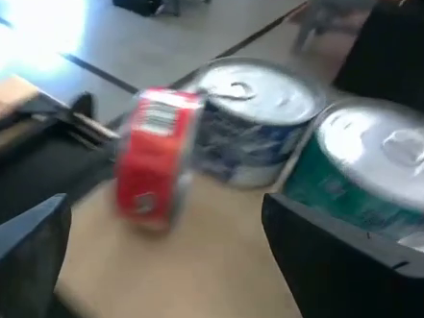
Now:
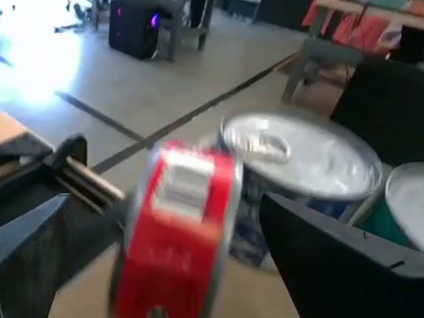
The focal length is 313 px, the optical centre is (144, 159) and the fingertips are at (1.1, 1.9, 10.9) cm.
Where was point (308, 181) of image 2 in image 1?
[263, 112]
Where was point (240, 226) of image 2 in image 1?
[213, 152]
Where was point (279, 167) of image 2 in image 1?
[242, 103]
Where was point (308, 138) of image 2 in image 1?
[273, 81]
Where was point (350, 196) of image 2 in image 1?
[295, 122]
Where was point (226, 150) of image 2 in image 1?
[200, 91]
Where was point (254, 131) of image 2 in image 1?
[227, 76]
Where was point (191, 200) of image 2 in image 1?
[163, 123]
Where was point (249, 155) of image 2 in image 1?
[219, 95]
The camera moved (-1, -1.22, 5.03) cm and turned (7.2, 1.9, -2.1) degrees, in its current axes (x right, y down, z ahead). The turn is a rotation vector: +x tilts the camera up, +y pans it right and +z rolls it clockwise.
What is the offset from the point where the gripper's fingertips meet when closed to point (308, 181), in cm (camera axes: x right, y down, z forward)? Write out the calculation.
Match in image 1: (263, 112)
Lens distortion: small
Corrected for the turn = (263, 112) rotated by (-7.2, -1.9, 2.1) degrees = (251, 156)
Parallax in x = 251 − 308 = -57 px
Pixels from centre = 251 − 144 = 107 px
Depth = (focal length × move right − pixels from centre × move ahead) ÷ parallax = (313 × (-1) − 107 × 5.03) ÷ (-57) = (-313 − 538.21) ÷ (-57) = -851.21 ÷ (-57) = 14.9 cm
Right of the camera = (x − centre x) × depth ÷ focal length = (308 − 144) × 14.9 ÷ 313 = 7.8 cm
Down from the camera = (y − centre y) × depth ÷ focal length = (181 − 159) × 14.9 ÷ 313 = 1.0 cm
From the fingertips = (right, down, depth) − fingertips = (7.8, 1.0, 14.9) − (1.1, 1.9, 10.9) = (6.7, -0.9, 4.0) cm
Is that point where the fingertips would close? no
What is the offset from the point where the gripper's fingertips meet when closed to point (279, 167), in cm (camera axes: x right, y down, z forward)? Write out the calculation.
Match in image 1: (242, 103)
Lens distortion: small
Corrected for the turn = (242, 103) rotated by (-7.2, -1.9, 2.1) degrees = (231, 147)
Parallax in x = 231 − 279 = -48 px
Pixels from centre = 231 − 144 = 87 px
Depth = (focal length × move right − pixels from centre × move ahead) ÷ parallax = (313 × (-1) − 87 × 5.03) ÷ (-48) = (-313 − 437.61) ÷ (-48) = -750.61 ÷ (-48) = 15.6 cm
Right of the camera = (x − centre x) × depth ÷ focal length = (279 − 144) × 15.6 ÷ 313 = 6.7 cm
Down from the camera = (y − centre y) × depth ÷ focal length = (167 − 159) × 15.6 ÷ 313 = 0.4 cm
From the fingertips = (right, down, depth) − fingertips = (6.7, 0.4, 15.6) − (1.1, 1.9, 10.9) = (5.6, -1.5, 4.7) cm
Is that point where the fingertips would close? no
